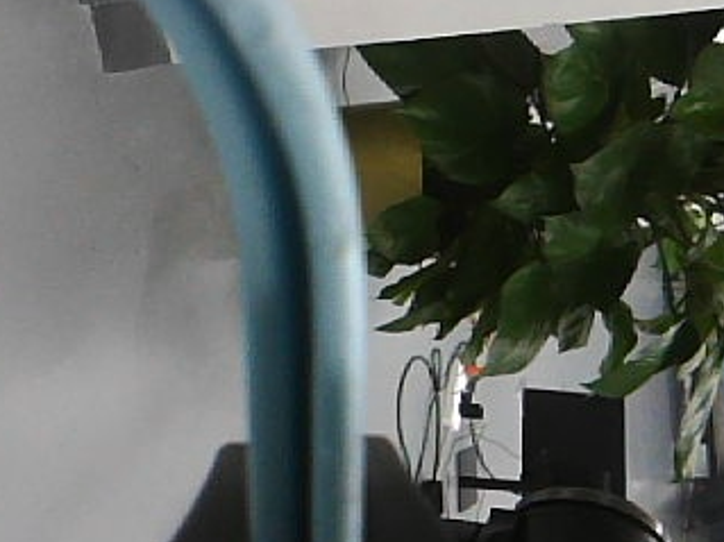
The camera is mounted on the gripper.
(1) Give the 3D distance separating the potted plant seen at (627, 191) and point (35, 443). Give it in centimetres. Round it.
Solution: 96 centimetres.
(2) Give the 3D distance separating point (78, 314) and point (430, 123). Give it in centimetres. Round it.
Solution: 65 centimetres.
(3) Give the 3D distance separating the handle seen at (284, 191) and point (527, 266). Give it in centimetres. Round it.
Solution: 182 centimetres.
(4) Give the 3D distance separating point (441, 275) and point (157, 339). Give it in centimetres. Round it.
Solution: 55 centimetres.
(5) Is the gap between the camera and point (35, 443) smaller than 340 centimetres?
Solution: Yes.
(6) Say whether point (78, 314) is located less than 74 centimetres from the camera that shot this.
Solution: No.
